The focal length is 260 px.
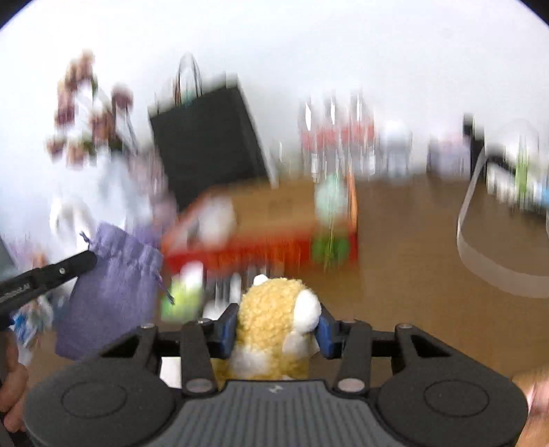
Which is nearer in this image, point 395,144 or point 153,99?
point 395,144

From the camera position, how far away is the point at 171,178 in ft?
2.164

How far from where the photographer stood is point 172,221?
0.741 meters

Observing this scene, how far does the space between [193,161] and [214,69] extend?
267 mm

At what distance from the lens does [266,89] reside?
612 mm

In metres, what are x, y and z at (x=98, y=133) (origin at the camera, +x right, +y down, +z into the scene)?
(-0.449, -0.242, 0.525)

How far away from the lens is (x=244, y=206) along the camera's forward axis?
23.37 inches

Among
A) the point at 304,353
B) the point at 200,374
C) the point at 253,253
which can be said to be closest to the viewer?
the point at 200,374

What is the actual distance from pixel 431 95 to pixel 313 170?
388mm

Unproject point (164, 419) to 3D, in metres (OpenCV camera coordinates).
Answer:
(-0.023, 0.039, 0.038)

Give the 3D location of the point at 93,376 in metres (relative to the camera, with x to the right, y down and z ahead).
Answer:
(-0.048, 0.038, 0.046)

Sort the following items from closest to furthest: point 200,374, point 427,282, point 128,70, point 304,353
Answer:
point 200,374
point 304,353
point 427,282
point 128,70

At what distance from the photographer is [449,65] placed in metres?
0.456

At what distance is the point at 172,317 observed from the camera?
1.148 ft

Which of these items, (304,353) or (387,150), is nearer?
(304,353)

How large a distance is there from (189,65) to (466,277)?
2.570ft

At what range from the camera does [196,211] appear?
0.542m

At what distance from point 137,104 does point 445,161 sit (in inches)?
35.42

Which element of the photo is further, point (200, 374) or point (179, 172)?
point (179, 172)

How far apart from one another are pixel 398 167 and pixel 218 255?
1.574 feet

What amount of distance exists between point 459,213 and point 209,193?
1.908ft

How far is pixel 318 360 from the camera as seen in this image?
24.0 cm

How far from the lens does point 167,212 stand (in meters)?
0.739
